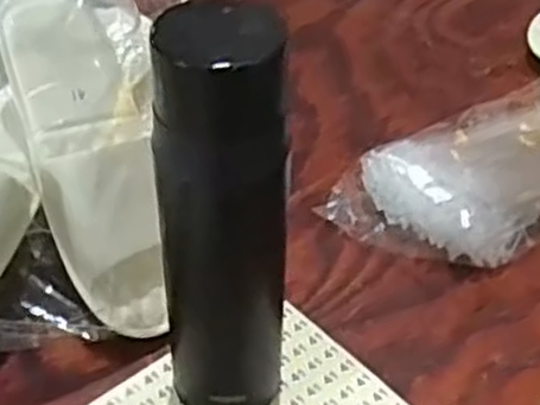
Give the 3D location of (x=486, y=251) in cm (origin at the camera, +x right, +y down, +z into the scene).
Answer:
(14.5, 3.3, 57.6)

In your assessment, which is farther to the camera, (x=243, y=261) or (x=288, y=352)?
(x=288, y=352)

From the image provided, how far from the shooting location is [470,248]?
22.61 inches

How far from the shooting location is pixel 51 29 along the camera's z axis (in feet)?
1.830

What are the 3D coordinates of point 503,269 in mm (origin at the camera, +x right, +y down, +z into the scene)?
(160, 46, 585)

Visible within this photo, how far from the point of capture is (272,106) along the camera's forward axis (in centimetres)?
36.4

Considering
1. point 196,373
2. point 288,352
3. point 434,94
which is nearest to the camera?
point 196,373

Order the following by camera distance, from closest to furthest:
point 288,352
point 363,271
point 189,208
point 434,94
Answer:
point 189,208 < point 288,352 < point 363,271 < point 434,94

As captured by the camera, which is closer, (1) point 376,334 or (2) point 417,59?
(1) point 376,334

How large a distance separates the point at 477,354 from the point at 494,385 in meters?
0.026

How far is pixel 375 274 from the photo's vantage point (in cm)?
57.8

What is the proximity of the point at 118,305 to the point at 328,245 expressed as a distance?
16.0cm

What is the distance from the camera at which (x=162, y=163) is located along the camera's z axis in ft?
1.263

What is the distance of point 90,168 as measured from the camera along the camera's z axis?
506 mm

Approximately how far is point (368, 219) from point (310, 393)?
0.504ft

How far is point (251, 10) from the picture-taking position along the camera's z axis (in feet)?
1.194

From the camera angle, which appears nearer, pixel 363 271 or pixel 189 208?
pixel 189 208

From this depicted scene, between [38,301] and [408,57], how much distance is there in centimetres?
42.3

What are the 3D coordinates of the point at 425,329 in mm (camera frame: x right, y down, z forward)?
(100, 82, 543)

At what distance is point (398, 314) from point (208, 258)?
187 mm

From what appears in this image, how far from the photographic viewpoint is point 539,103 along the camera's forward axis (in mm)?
712

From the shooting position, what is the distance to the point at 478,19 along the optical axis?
828 mm

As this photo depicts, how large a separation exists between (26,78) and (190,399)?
234mm
